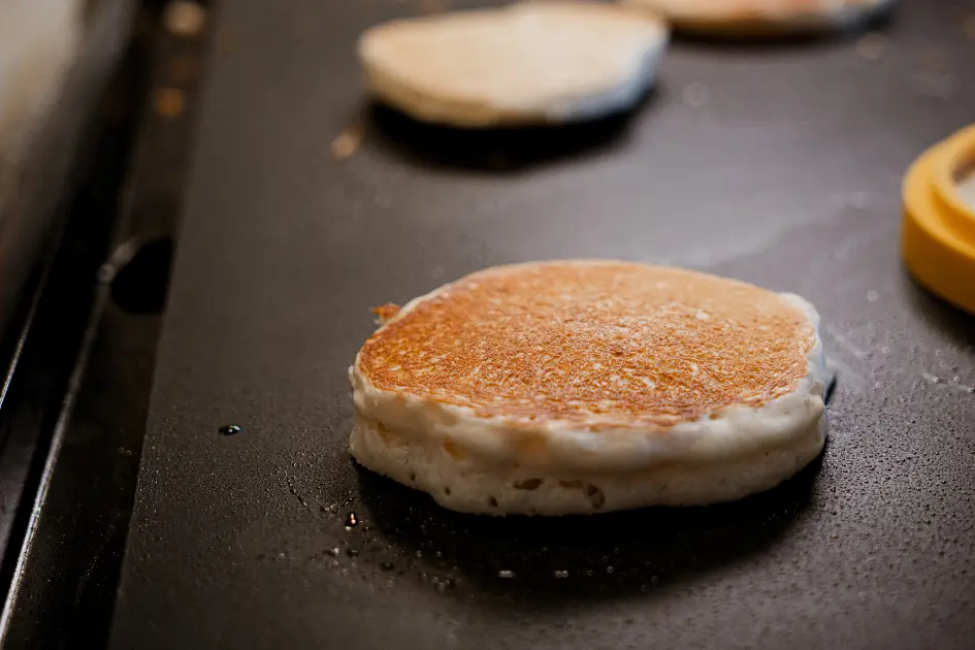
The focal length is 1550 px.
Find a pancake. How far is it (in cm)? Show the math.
Location: (590, 390)
Edge pixels: (356, 397), (820, 383)
Span in pixels = sqrt((820 - 356)**2 + (397 - 383)**2) = 464 px
Physical span ~ 9.8 cm
Depth = focal length * physical span / span in pixels = 1550 * 9.8 / 464 = 32.7 cm
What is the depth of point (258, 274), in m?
0.417
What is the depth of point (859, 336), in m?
0.383
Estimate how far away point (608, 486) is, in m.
0.316
